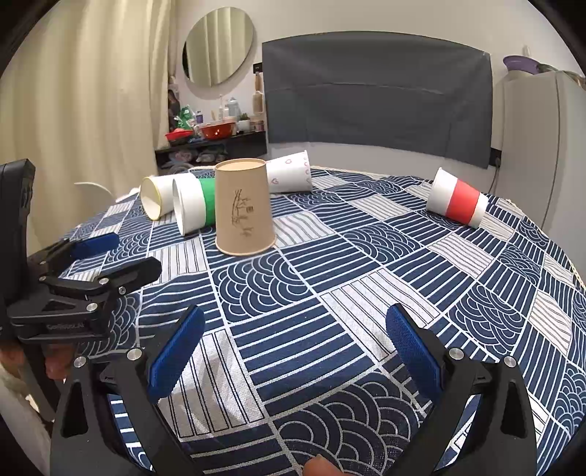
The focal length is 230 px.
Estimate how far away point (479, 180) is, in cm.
75.2
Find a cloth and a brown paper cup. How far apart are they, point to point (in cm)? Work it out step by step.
Cloth: pixel (296, 371), depth ~ 11.9 cm
Brown paper cup: pixel (245, 230), depth ~ 21.2 cm
Offset across the image ~ 10.0 cm
Depth offset = 21.2 - 11.9 = 9.3 cm
Distance = sqrt(offset across the image**2 + depth offset**2) = sqrt(10.0**2 + 9.3**2) = 13.7 cm
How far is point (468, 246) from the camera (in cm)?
21.9
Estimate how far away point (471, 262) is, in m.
0.192
